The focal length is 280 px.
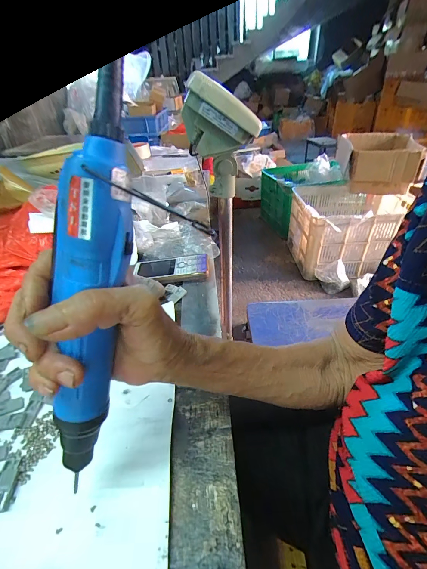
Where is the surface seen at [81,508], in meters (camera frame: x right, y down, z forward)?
(-0.099, 0.169, 0.215)

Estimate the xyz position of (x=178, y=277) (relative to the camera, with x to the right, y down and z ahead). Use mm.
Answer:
(-55, -11, 442)

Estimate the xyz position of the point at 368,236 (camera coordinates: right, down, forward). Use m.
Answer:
(0.768, -0.236, 1.407)

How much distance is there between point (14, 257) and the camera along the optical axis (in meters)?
0.492

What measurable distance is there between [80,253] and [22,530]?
0.217 m

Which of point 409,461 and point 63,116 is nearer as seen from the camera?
point 409,461

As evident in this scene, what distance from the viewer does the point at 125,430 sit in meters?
0.261

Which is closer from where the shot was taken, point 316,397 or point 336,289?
point 316,397

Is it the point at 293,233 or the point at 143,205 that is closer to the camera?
the point at 143,205

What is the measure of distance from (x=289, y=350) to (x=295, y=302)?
1.016 meters

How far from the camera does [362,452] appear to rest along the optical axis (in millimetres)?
224

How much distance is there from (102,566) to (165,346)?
0.158 m

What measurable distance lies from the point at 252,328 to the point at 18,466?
962 mm

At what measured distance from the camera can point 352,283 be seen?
4.882 feet

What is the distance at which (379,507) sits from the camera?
20.3 centimetres

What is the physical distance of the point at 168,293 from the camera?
43.3cm

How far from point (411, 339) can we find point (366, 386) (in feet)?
0.209

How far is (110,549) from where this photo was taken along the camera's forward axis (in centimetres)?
19.7

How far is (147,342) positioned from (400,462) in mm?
194

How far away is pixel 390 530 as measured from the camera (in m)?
0.194

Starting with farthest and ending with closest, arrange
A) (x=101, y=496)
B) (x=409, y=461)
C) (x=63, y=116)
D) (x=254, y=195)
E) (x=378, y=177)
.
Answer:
(x=254, y=195)
(x=63, y=116)
(x=378, y=177)
(x=101, y=496)
(x=409, y=461)

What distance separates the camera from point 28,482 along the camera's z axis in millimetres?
234

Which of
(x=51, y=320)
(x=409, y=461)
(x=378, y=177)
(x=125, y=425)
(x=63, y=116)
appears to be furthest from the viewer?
(x=63, y=116)
